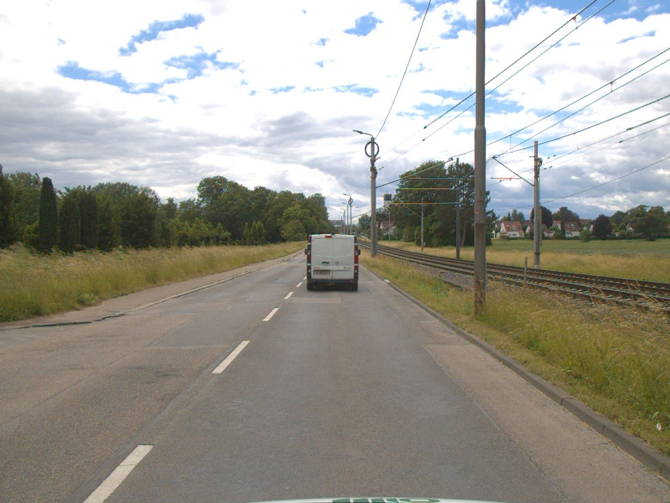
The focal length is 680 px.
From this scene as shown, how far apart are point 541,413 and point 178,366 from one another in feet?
15.5

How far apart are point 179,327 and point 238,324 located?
119 centimetres

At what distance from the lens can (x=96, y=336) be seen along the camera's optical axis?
12688 mm

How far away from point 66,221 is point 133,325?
87.3 feet

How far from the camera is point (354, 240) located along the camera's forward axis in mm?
23136

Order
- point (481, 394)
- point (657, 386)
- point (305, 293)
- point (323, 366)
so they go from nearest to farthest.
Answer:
1. point (657, 386)
2. point (481, 394)
3. point (323, 366)
4. point (305, 293)

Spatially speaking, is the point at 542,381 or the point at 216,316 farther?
the point at 216,316

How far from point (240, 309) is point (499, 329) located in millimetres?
7806

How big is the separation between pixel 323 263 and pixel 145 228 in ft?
83.4

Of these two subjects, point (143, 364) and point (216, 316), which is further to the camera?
point (216, 316)

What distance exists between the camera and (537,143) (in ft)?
154

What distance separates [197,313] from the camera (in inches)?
658

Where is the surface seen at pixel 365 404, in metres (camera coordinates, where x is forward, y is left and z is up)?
(6.72, -0.30, -1.45)

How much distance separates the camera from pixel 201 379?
7.99 metres

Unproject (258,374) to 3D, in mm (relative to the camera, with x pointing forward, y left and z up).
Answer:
(8332, 930, -1434)

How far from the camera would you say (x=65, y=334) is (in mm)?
13430

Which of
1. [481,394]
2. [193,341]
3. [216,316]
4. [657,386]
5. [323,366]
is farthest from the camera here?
[216,316]

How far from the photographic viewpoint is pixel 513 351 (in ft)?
31.1

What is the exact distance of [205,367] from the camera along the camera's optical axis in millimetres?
8684

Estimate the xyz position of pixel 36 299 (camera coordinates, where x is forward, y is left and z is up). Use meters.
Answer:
(16.40, 7.15, -1.10)

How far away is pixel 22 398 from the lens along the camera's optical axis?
281 inches

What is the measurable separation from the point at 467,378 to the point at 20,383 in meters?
5.34

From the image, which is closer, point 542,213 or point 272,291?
point 272,291
